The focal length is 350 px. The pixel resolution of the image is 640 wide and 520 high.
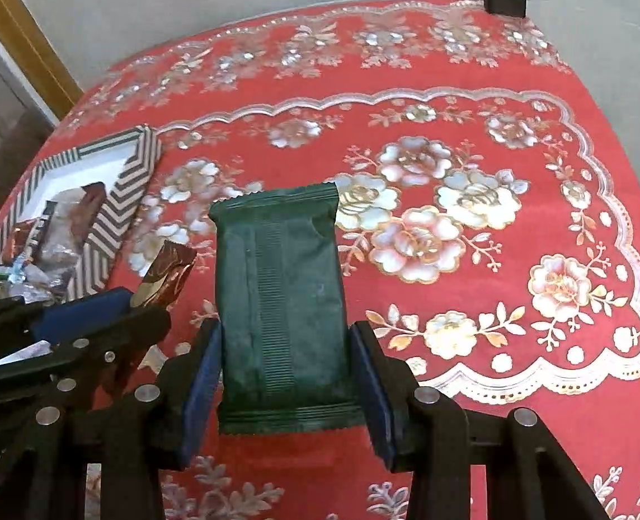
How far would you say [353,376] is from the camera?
4.22 inches

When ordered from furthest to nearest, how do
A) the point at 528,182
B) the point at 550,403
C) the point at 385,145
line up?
the point at 385,145 → the point at 528,182 → the point at 550,403

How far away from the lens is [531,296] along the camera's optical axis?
0.608ft

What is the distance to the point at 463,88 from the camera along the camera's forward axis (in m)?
0.292

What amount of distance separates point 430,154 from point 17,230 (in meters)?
0.448

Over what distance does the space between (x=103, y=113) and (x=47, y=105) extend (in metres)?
0.378

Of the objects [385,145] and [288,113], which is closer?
[385,145]

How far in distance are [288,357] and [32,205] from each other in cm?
45.5

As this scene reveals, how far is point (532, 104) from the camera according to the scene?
26.4 cm

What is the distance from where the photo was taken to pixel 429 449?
0.061 meters

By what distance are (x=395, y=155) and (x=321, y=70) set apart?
0.170 meters

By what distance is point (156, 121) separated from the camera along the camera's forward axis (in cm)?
37.5

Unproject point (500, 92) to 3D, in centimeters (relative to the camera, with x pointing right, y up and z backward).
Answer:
(18.5, 16.4, -28.2)

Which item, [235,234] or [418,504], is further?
[235,234]

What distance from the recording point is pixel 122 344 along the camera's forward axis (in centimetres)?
11.8

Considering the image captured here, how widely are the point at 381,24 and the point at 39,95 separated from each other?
787 mm

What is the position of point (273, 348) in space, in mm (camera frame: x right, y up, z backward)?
(-15, -30, -114)

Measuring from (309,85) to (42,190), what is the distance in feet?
1.273

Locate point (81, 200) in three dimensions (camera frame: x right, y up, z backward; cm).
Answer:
(-21.7, 5.4, -25.7)

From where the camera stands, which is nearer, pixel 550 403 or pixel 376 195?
pixel 550 403

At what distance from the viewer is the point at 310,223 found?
0.422 ft

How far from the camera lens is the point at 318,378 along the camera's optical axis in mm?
112

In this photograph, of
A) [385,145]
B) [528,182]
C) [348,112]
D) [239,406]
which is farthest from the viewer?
[348,112]
